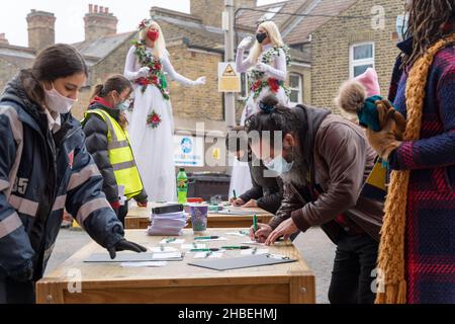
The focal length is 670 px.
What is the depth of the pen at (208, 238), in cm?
390.4
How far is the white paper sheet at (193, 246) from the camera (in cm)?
354.5
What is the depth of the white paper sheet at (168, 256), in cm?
319.9
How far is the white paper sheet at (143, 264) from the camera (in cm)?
298.2
